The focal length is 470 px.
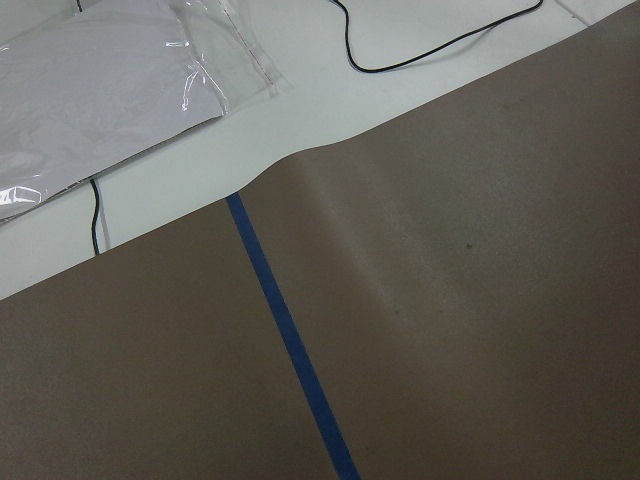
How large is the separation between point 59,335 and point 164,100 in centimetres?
33.6

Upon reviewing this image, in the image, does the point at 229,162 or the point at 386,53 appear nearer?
the point at 229,162

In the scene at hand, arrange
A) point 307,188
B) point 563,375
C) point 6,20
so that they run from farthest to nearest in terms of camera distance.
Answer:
point 6,20
point 307,188
point 563,375

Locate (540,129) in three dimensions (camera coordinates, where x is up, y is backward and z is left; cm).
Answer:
(7.7, -31.5, -14.9)

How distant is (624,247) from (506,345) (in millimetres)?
92

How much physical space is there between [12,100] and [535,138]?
61.3 cm

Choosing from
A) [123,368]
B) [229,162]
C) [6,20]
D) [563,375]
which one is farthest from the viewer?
[6,20]

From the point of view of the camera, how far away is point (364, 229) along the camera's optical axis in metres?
0.302

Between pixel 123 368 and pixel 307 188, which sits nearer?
pixel 123 368

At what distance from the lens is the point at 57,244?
1.576 feet

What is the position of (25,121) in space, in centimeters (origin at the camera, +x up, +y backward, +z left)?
(14.9, -56.9, 36.2)

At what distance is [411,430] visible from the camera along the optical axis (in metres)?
0.240

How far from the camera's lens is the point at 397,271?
0.930ft

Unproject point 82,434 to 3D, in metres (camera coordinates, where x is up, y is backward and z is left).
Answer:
(-0.112, -0.270, 0.138)

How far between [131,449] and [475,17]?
54.6cm

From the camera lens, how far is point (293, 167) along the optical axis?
335mm

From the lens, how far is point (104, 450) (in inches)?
10.35

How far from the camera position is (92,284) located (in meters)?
0.319

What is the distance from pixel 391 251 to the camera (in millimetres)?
291

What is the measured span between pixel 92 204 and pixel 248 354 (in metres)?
0.319

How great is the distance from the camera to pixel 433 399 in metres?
0.245

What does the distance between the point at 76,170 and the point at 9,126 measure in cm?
13.4
